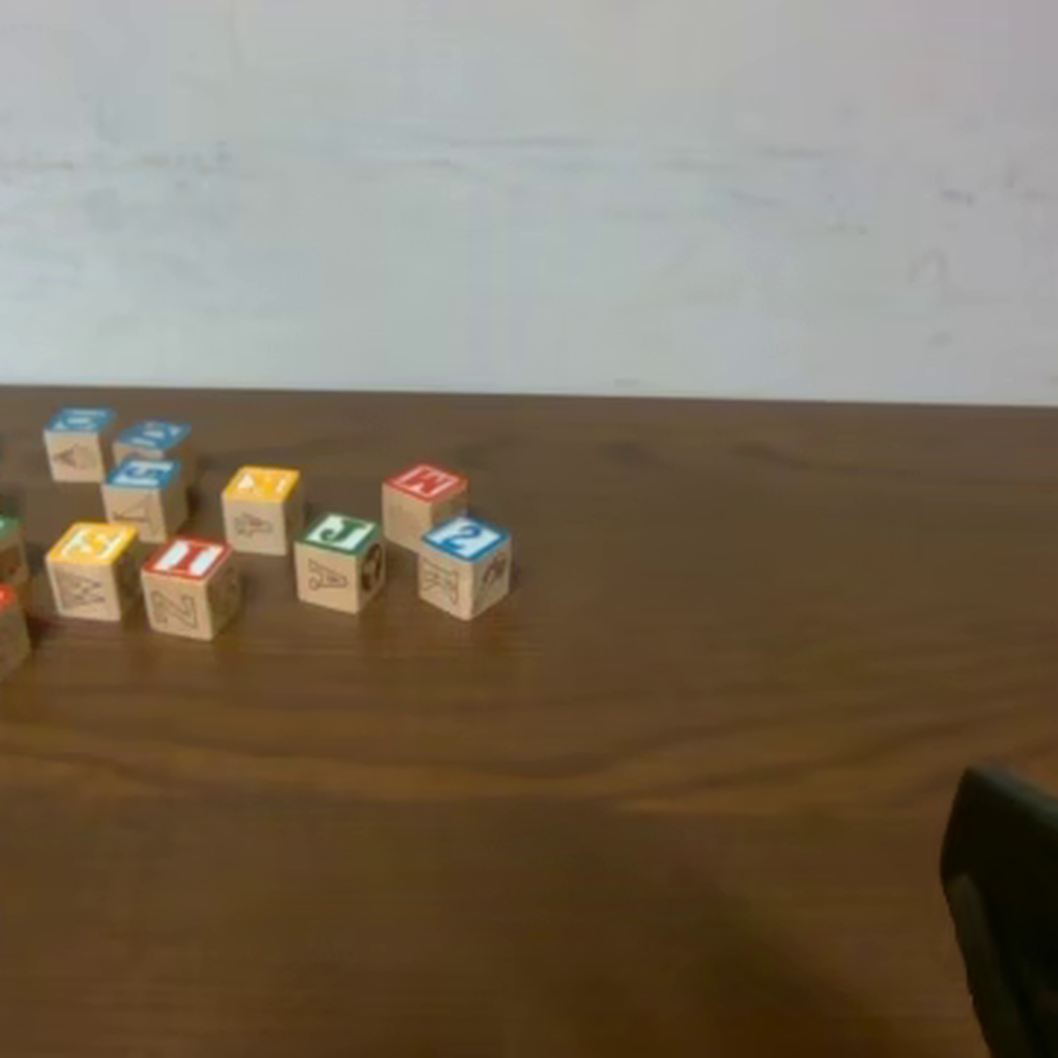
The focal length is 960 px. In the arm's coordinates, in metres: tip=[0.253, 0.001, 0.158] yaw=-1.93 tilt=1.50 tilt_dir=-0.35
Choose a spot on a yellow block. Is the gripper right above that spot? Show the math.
Yellow block: at (92, 542)
Going straight down, the gripper lands: below the picture
Offset right in the picture: about -0.152 m
Offset up in the picture: about 0.284 m
Picture right, in the arm's axes = (cos(yaw), sin(yaw)) = (cos(-1.93), sin(-1.93)) = (-0.352, -0.936)
Picture up, in the arm's axes = (-sin(yaw), cos(yaw)) = (0.936, -0.352)
Move = offset right * picture right + offset up * picture up = -0.152 * (-0.352, -0.936) + 0.284 * (0.936, -0.352) = (0.319, 0.042) m
Target = tip + move = (0.253, 0.001) + (0.319, 0.042) = (0.572, 0.043) m
Distance to move = sqrt(0.319^2 + 0.042^2) = 0.322 m
Lined up (within 0.02 m)? 0.322 >= 0.02, so no
